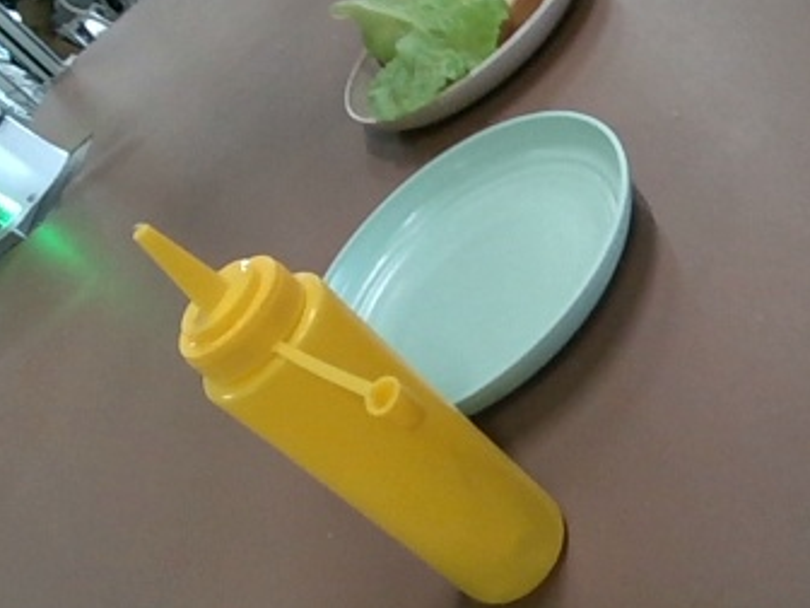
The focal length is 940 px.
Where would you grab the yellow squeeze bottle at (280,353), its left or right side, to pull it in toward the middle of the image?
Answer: right
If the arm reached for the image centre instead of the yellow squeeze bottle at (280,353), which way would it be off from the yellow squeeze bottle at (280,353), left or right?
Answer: right
